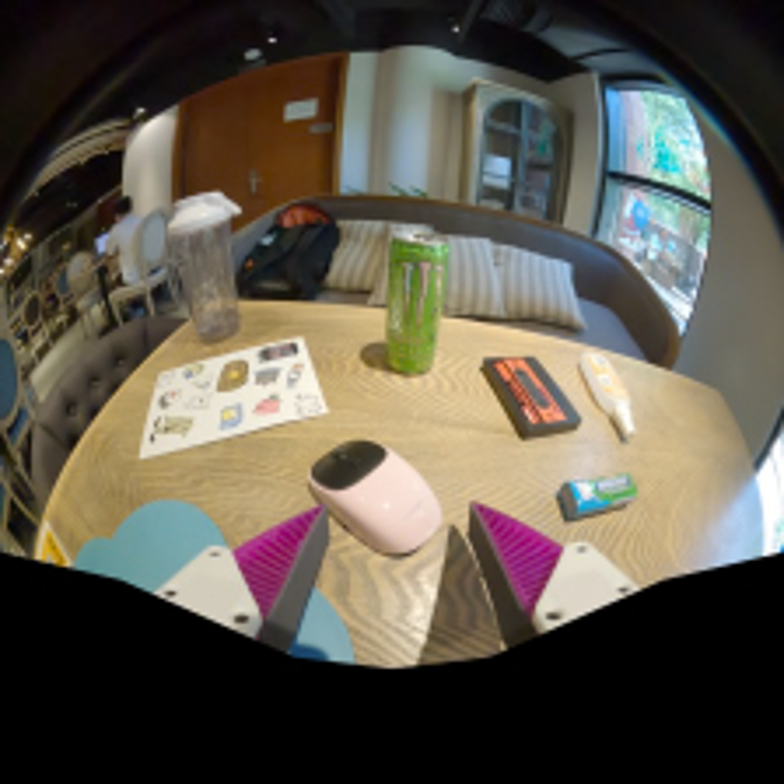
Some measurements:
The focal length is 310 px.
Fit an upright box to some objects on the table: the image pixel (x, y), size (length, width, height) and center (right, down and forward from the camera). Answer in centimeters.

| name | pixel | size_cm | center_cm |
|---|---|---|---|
| pink computer mouse | [362, 484] | [9.1, 5.8, 3.4] | [-1.4, 7.5, 20.8] |

